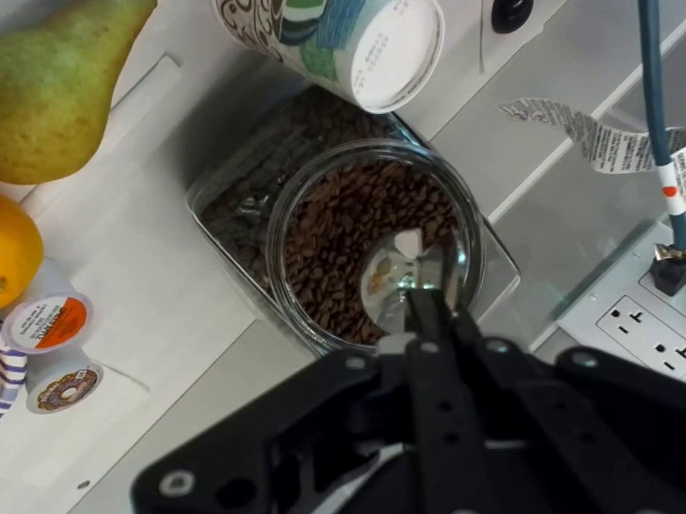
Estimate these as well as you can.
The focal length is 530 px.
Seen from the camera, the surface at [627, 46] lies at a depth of 18.9 in.
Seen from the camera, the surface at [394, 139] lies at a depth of 11.3 in.
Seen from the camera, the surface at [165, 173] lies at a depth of 14.0 in.
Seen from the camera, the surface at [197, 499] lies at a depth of 3.2 in.
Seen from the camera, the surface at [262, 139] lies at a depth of 12.3 in.
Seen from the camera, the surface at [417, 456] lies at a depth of 3.3 in.
